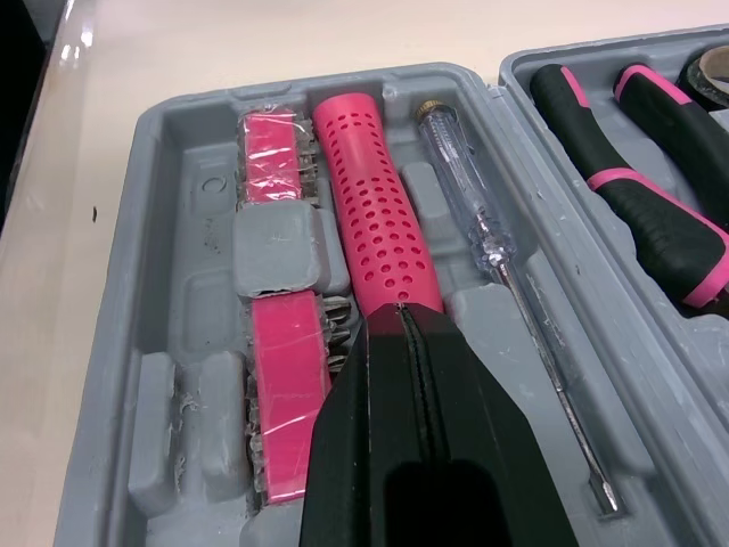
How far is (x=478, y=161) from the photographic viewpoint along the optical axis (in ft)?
0.449

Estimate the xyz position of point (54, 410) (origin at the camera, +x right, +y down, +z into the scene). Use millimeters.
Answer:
(-75, 35, 107)

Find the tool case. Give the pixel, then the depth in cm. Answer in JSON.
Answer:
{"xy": [183, 127], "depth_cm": 15.4}

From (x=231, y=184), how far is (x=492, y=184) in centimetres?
8.4

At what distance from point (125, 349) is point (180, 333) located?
0.63 inches

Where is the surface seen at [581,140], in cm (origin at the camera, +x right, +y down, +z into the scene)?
(6.5, -3.7, 13.4)

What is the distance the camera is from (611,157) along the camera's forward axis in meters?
0.129

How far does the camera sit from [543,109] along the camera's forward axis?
15.0 centimetres

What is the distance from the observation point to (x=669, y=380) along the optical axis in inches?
3.58

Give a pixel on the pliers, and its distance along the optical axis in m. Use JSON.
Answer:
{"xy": [649, 194], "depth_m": 0.118}

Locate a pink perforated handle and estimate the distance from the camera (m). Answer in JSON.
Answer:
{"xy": [370, 218], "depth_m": 0.121}

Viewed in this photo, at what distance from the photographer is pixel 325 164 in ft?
0.475

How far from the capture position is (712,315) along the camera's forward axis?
10.2 cm

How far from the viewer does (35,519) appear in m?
0.093

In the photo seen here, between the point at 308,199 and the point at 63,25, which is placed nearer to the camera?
the point at 308,199

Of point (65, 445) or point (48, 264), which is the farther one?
point (48, 264)

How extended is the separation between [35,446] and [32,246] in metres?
0.066

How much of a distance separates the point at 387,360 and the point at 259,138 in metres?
0.092

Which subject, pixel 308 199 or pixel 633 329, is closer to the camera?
pixel 633 329

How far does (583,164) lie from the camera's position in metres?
0.131
